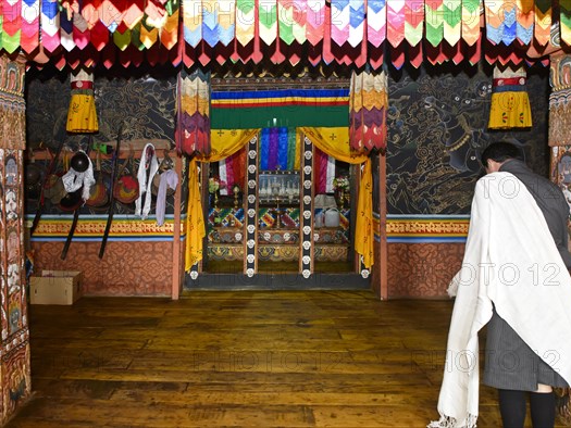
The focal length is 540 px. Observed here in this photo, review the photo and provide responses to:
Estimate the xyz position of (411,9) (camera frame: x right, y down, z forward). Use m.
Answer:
(0.66, -1.07, 2.80)

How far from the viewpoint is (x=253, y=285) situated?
6.66 m

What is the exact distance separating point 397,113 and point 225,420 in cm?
406

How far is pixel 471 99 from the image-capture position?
19.4 ft

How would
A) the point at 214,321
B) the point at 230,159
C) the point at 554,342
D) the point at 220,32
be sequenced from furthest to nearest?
1. the point at 230,159
2. the point at 214,321
3. the point at 220,32
4. the point at 554,342

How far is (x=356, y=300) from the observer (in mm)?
6039

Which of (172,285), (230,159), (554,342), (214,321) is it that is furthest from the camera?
(230,159)

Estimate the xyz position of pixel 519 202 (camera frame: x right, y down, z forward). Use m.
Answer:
(1.01, -0.05, 2.31)

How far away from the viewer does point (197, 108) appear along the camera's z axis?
5.91 m

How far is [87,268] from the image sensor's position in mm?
6264

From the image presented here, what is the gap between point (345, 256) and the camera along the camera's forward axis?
27.1 feet

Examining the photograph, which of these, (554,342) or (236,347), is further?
(236,347)

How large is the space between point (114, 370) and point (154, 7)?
2416 mm

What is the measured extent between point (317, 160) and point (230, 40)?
12.9 ft

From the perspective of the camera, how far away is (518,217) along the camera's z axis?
2300 millimetres

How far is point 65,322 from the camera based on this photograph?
5.09 metres

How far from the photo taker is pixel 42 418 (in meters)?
3.03

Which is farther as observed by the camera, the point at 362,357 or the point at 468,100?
the point at 468,100

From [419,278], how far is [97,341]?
3.47 m

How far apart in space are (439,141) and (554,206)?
3712mm

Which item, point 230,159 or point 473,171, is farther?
point 230,159

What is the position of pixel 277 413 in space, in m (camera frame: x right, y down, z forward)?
(-0.04, 1.14, 3.07)

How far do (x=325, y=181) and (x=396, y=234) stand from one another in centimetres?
221
